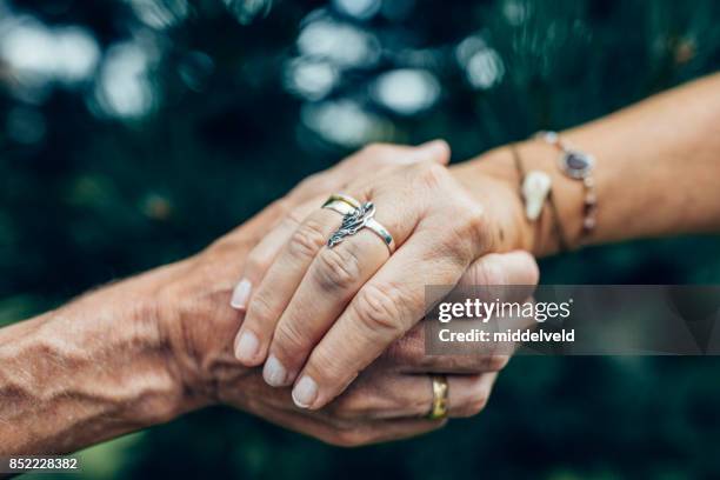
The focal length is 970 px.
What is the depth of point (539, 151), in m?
0.490
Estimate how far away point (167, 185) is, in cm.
49.8
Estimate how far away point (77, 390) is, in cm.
45.3
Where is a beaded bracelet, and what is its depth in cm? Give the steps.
Position in the image: (577, 172)
Edge pixels: (555, 132), (594, 228)
Span in the image = √((594 - 555)² + (228 - 132)²) = 104 px
Real span ≈ 5.2 cm
Depth = focal length × real span / span in the image = 970 × 5.2 / 104 = 48.5 cm
